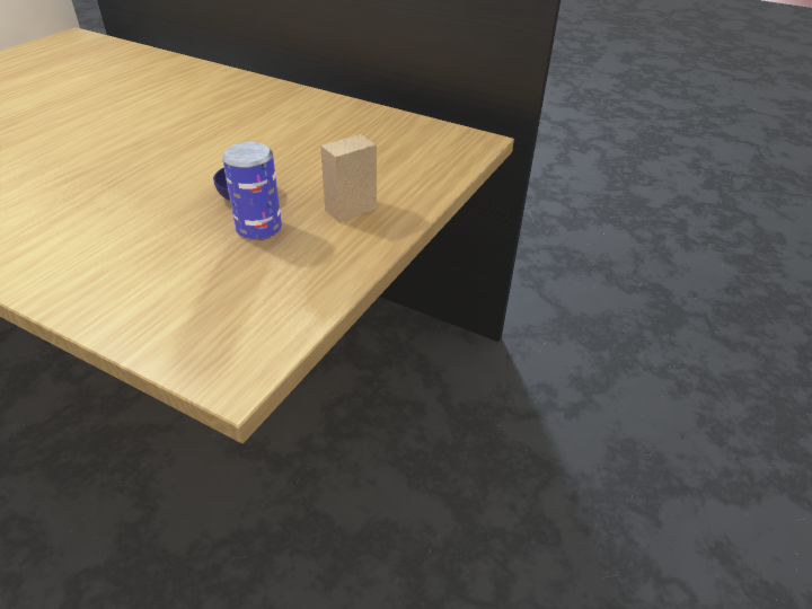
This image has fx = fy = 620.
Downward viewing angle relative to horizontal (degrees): 41°
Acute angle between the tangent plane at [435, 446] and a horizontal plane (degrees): 0°
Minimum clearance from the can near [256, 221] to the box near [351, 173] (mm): 72 millimeters
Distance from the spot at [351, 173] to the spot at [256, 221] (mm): 150 millimeters
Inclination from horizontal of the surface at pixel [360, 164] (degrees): 90°
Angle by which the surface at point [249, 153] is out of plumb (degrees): 90°
